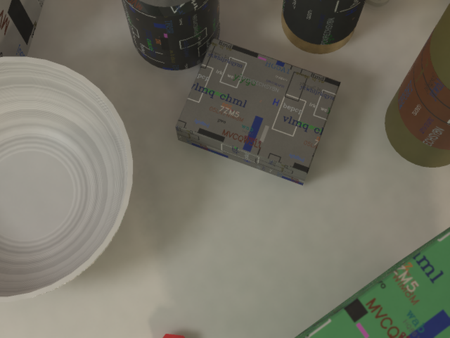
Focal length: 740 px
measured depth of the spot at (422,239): 47.9 centimeters
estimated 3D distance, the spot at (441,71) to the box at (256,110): 13.0 centimeters
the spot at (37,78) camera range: 46.8 centimeters
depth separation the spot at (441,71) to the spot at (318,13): 8.0 centimeters
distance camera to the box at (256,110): 47.2 centimeters
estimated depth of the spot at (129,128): 50.0 centimeters
